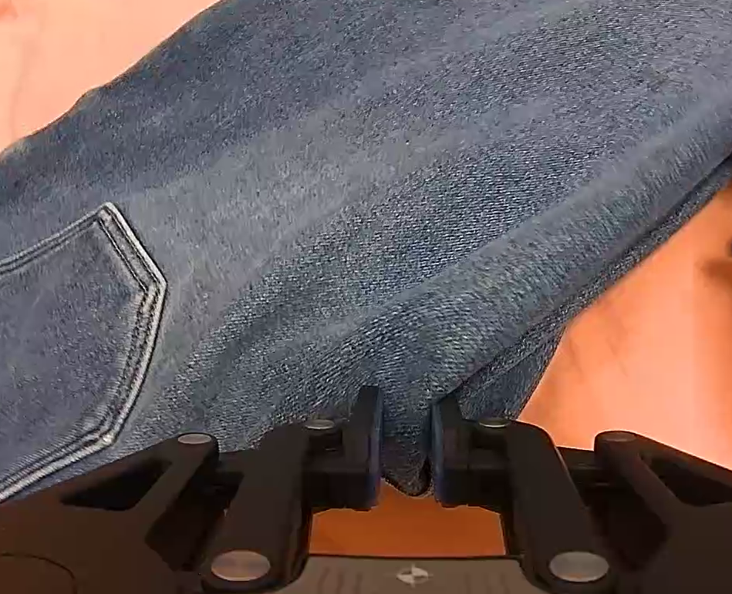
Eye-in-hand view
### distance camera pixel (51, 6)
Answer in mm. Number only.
342

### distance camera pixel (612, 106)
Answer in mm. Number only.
202

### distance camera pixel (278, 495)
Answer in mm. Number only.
79

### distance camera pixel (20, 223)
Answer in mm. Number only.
258

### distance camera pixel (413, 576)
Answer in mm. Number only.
63

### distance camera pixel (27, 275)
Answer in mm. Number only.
237

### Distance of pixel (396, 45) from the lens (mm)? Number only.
241

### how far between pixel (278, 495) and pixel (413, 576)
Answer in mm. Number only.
25

